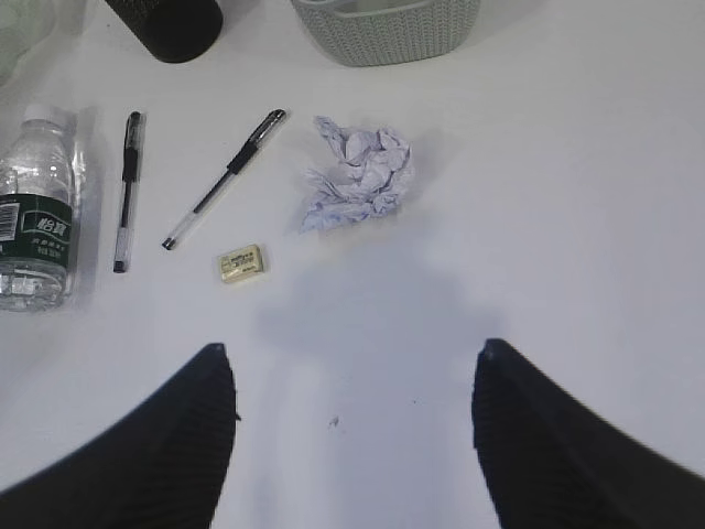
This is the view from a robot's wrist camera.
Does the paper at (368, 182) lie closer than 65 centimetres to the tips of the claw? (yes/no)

Yes

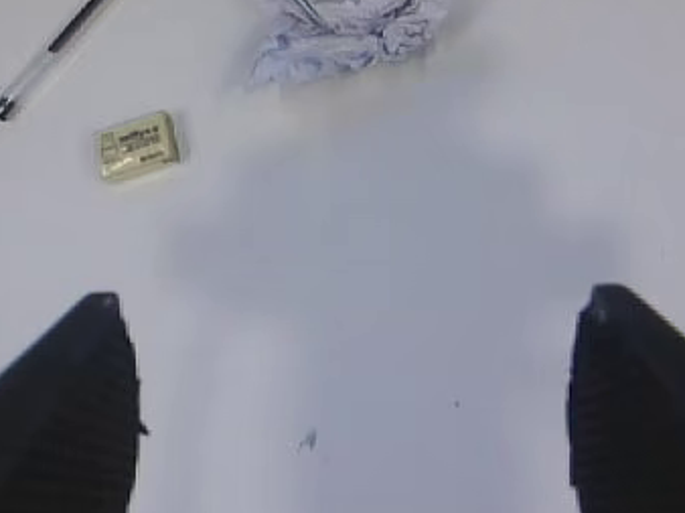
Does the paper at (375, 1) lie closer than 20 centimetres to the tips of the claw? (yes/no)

No

